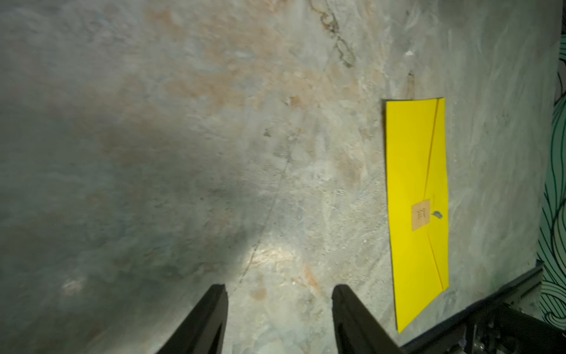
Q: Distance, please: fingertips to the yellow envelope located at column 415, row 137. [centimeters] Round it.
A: 20 cm
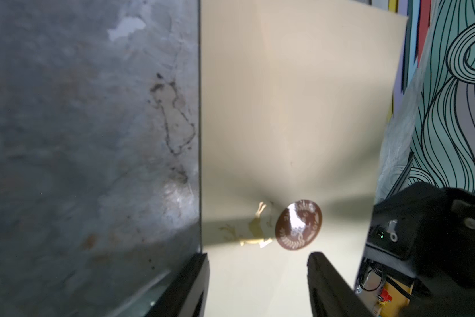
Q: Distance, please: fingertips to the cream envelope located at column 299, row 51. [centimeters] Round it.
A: 10 cm
